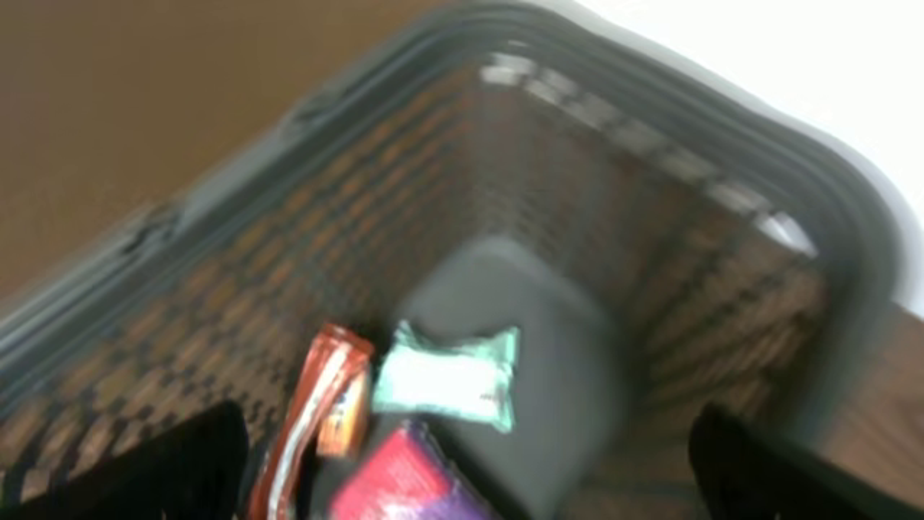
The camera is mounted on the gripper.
how much left or right till im lined up with the mint-green packet seen at (448, 380)
Use inches.
0.6 in to the left to line up with the mint-green packet seen at (448, 380).
how far ahead along the gripper direction is the mint-green packet seen at (448, 380)
Use inches.
It's 9.7 in.
